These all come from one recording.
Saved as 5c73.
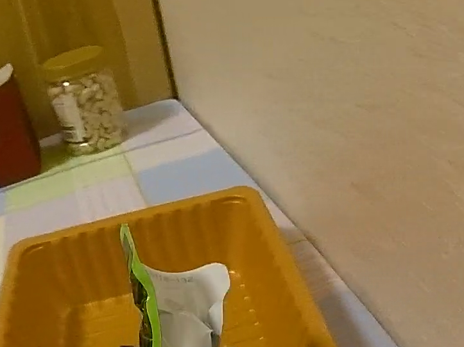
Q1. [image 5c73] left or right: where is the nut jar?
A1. left

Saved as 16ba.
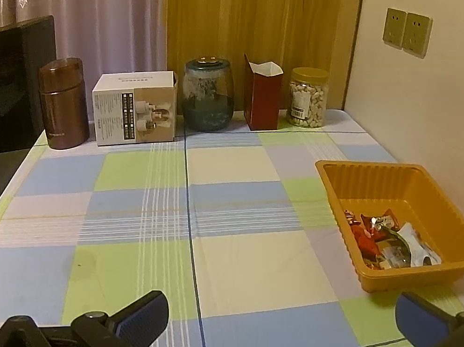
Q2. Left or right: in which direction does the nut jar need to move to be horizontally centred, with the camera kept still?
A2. left

